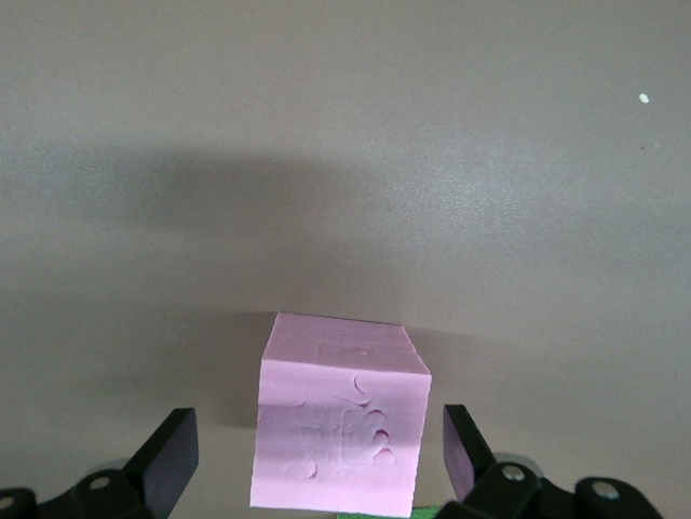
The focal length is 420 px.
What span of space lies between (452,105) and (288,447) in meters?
0.160

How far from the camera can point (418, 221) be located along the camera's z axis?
200 mm

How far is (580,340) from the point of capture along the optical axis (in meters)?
0.212

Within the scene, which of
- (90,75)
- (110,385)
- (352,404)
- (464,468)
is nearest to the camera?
(464,468)

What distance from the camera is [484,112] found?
192 mm

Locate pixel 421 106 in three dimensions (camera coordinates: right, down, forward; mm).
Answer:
(34, -71, 191)

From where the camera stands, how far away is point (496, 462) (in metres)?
0.114

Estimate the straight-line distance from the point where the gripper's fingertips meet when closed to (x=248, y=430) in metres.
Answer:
0.071

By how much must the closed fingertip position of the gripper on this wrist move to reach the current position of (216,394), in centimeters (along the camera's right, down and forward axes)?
(-5.6, 0.8, 4.7)

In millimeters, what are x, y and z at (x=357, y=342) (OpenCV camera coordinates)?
(4, 34, 176)

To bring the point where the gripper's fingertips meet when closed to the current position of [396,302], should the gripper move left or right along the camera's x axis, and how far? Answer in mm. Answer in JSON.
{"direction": "right", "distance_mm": 35}

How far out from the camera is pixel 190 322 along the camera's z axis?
205mm

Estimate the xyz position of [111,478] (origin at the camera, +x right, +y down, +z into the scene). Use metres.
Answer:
(-0.060, 0.055, 0.104)

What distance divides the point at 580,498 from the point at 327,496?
0.088m

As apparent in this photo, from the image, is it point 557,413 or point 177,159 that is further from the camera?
point 557,413

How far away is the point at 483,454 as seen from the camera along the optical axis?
115mm

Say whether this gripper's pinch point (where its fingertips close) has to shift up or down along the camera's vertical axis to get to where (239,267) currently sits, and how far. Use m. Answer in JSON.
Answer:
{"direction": "up", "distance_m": 0.057}

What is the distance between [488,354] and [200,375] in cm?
14.6

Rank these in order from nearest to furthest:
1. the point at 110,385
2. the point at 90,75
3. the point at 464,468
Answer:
1. the point at 464,468
2. the point at 90,75
3. the point at 110,385

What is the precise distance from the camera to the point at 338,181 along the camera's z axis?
19.6 centimetres

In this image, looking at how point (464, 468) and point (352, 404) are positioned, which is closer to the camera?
point (464, 468)

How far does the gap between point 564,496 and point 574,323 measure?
0.128 metres

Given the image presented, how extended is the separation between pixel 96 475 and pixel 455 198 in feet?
0.558

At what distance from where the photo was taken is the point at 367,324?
0.666 ft

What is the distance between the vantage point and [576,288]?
20.7 cm
